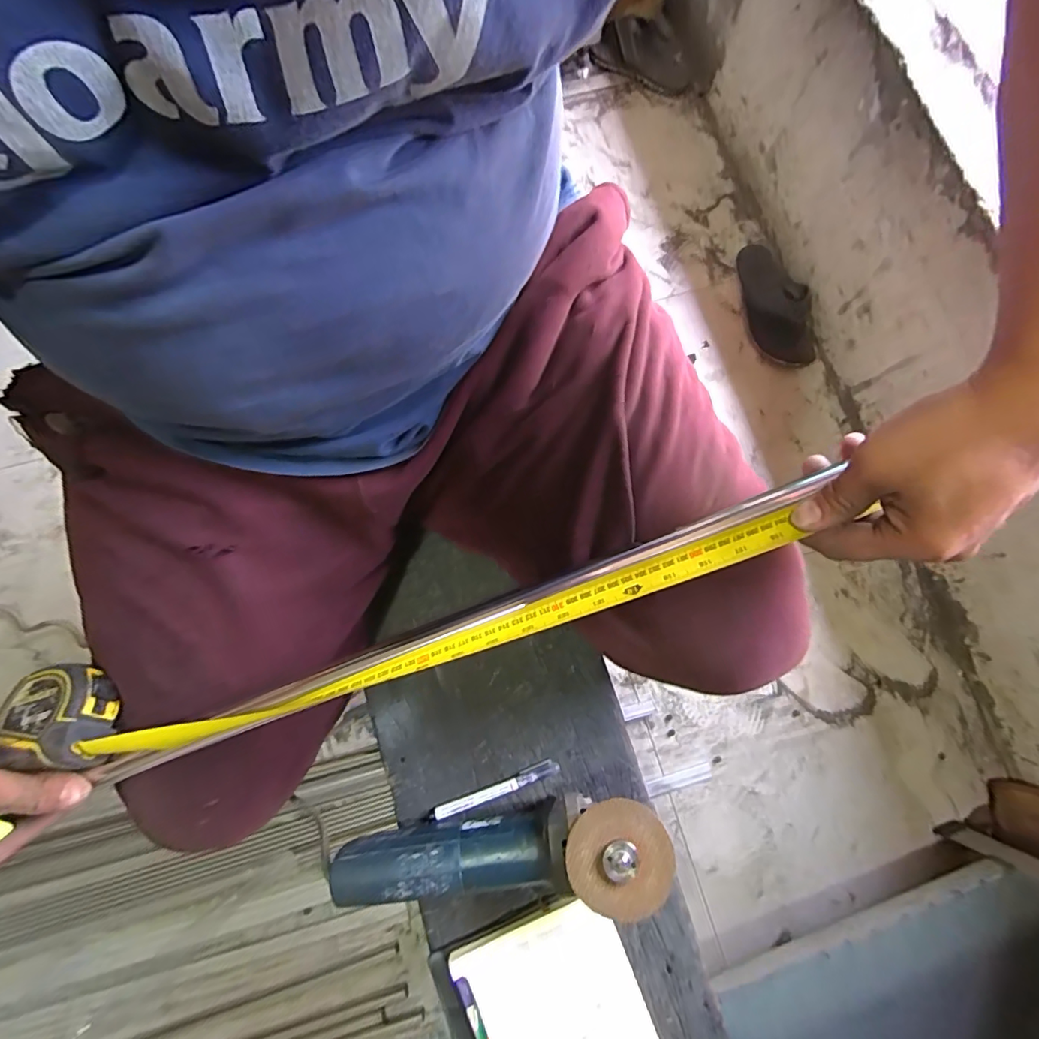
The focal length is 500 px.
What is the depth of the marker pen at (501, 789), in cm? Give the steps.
Edge pixels: (429, 819), (558, 765)
Real span across the line of sight ≈ 14.0 cm
Apparent span = sqrt((558 - 429)^2 + (819 - 765)^2) = 140 px
Depth = focal length * real span / apparent span = 500 * 14.0 / 140 = 50.0 cm
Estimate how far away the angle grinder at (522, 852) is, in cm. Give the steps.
Edge pixels: (335, 854), (676, 874)
Real span across the line of sight ≈ 30.4 cm
Apparent span = sqrt((676 - 335)^2 + (874 - 854)^2) = 342 px
Depth = focal length * real span / apparent span = 500 * 30.4 / 342 = 44.4 cm
